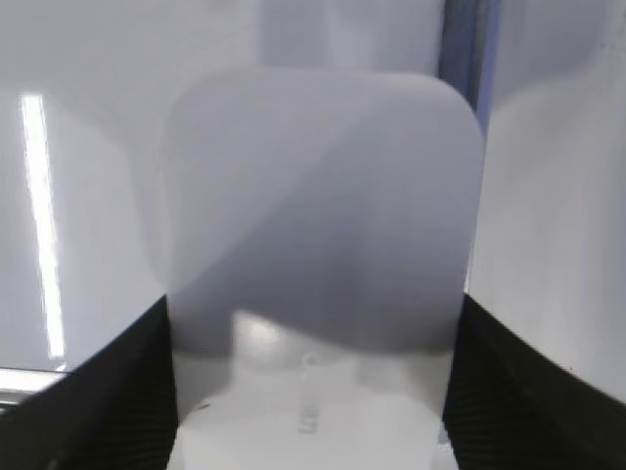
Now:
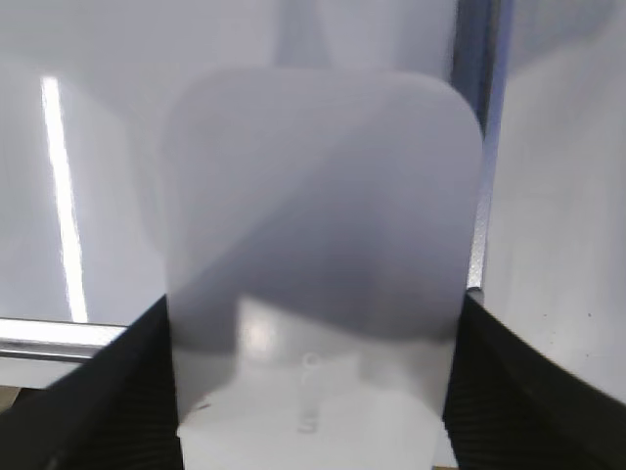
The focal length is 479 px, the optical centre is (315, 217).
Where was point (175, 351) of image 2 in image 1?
on the gripper
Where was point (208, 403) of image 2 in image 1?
moved
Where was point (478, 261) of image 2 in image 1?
hidden
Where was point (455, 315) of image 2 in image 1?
on the gripper
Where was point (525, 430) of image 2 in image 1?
on the gripper
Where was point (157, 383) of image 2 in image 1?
on the gripper
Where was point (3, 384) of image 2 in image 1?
out of view
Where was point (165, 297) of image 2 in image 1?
on the gripper
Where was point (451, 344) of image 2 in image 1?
on the gripper
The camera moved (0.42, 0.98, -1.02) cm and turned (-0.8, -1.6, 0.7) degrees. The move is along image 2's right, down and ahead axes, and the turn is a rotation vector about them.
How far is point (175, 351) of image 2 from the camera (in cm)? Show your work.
In image 1: it moves with the camera, so can't triangulate
Estimated depth ≈ 10.3 cm
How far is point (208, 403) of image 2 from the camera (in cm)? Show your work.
In image 1: it moved, so can't triangulate
Estimated depth ≈ 11.9 cm
